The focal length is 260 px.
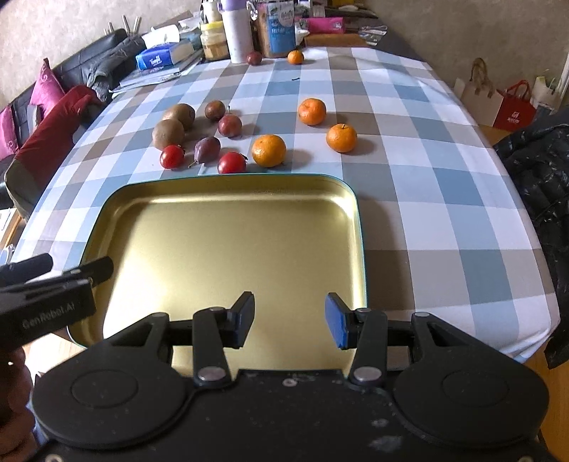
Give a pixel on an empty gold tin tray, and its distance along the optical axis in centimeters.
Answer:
[227, 185], 29.6 centimeters

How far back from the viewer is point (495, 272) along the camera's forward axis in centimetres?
23.1

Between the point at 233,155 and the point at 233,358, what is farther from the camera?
the point at 233,155

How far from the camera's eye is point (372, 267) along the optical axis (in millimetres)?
251

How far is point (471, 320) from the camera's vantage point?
0.208m

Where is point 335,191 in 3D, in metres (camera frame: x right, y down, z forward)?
(0.048, -0.047, 0.285)

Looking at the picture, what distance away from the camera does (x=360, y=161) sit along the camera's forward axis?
1.086ft

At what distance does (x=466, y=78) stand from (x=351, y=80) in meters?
1.713

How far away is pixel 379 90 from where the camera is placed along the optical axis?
442 millimetres

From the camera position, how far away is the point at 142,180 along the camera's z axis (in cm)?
35.2

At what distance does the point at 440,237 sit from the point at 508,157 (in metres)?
0.725

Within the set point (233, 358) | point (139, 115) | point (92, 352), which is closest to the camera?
point (92, 352)

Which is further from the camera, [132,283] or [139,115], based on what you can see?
[139,115]

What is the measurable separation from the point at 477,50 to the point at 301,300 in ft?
6.905

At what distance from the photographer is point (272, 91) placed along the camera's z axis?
1.498 feet

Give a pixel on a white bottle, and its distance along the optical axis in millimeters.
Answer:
(240, 30), 493 millimeters

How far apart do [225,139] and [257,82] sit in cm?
20.4

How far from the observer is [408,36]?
1257 mm

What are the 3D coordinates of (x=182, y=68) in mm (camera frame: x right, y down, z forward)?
(-306, -465, 592)
